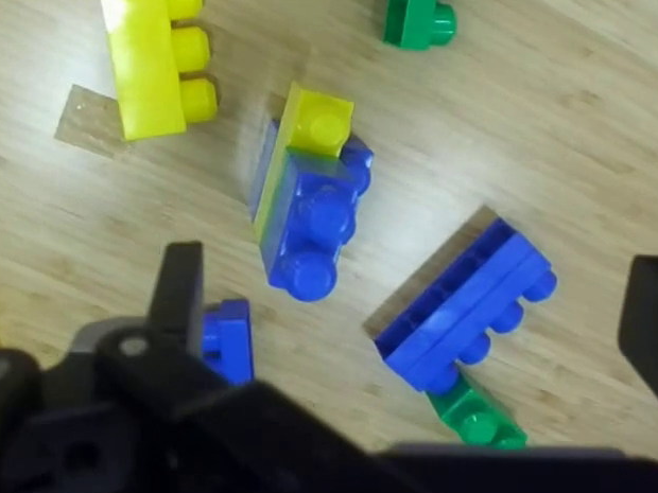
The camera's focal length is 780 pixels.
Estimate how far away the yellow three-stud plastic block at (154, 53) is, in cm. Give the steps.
Real size: about 5.7 cm
Opposite edges: (112, 60), (208, 45)
Apparent size = sqrt((208 - 112)^2 + (60 - 45)^2) = 97 px
Depth = focal length * real size / apparent size = 780 * 5.7 / 97 = 45.8 cm
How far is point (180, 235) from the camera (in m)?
0.523
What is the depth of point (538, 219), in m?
0.547
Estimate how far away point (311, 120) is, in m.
0.437
